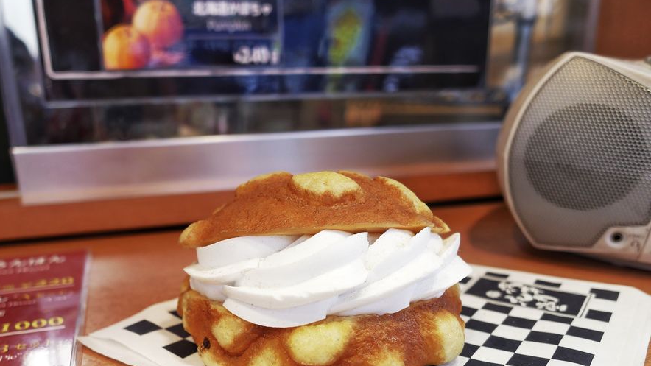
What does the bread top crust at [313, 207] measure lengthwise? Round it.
3 inches
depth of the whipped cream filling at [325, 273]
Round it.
9 inches
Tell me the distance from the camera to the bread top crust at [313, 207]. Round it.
10 inches
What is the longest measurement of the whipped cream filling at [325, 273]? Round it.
4 inches
